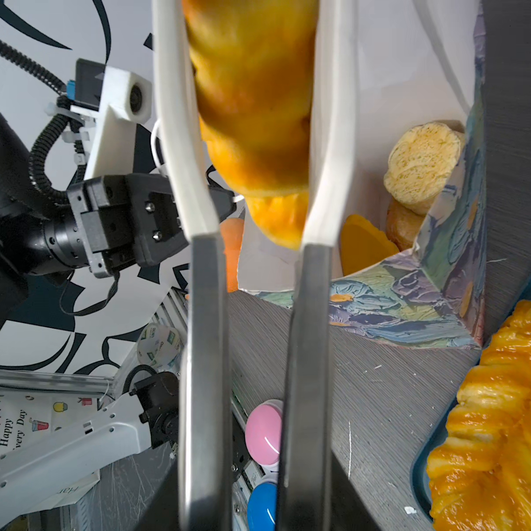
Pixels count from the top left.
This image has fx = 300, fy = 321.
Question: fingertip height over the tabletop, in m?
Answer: Around 0.320 metres

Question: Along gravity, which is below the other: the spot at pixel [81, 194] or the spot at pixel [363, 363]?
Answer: The spot at pixel [363, 363]

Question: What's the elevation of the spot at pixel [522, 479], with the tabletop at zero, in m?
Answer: Around 0.046 metres

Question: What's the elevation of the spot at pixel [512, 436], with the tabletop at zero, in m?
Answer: Around 0.028 metres

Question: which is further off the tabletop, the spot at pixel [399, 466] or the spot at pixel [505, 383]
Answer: The spot at pixel [505, 383]

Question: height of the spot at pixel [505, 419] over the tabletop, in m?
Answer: Around 0.036 metres

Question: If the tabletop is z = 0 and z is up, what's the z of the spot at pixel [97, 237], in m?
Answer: Around 0.328 metres

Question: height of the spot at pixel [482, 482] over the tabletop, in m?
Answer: Around 0.036 metres

